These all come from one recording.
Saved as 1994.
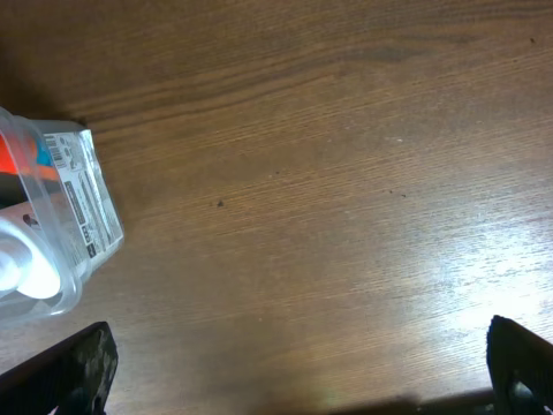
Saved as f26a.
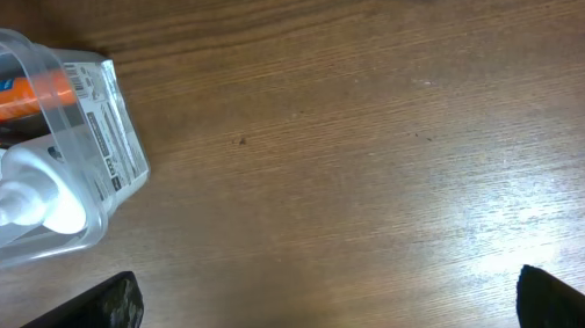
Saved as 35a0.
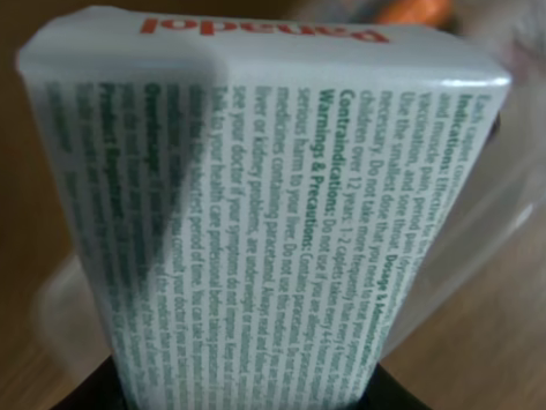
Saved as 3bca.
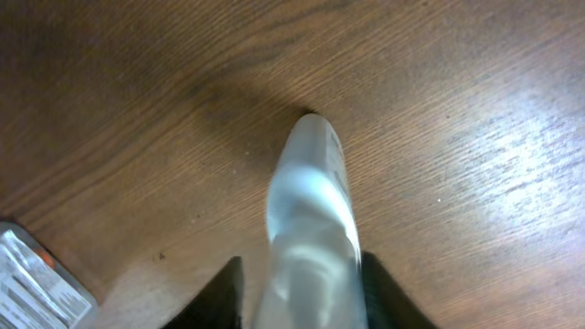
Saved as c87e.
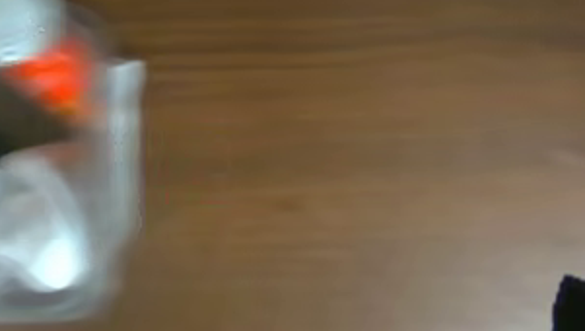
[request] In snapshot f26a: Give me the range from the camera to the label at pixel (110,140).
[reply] The depth of the label at pixel (110,140) is 27.5cm.
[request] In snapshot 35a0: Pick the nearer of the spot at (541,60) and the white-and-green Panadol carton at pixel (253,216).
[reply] Of the two, the spot at (541,60) and the white-and-green Panadol carton at pixel (253,216), the one nearest the camera is the white-and-green Panadol carton at pixel (253,216).
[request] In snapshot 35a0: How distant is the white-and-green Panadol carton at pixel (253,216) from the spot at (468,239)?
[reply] The Euclidean distance from the spot at (468,239) to the white-and-green Panadol carton at pixel (253,216) measures 26.4cm.
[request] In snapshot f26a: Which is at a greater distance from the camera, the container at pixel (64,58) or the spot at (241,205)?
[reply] Of the container at pixel (64,58) and the spot at (241,205), the one with the larger depth is the spot at (241,205).
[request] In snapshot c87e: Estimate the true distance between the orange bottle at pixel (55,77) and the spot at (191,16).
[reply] The orange bottle at pixel (55,77) and the spot at (191,16) sit about 11.7cm from each other.
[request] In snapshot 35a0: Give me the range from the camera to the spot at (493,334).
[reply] From where the picture was taken, the spot at (493,334) is about 27.1cm away.
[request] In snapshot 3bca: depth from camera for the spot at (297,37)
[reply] Measured from the camera, the spot at (297,37) is 17.1cm away.
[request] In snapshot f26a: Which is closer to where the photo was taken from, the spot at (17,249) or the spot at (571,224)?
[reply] Comparing the spot at (17,249) and the spot at (571,224), the smaller distance from the camera belongs to the spot at (17,249).
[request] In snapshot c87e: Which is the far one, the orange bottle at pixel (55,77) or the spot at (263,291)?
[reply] Depth comparison of the orange bottle at pixel (55,77) and the spot at (263,291): the farther is the spot at (263,291).
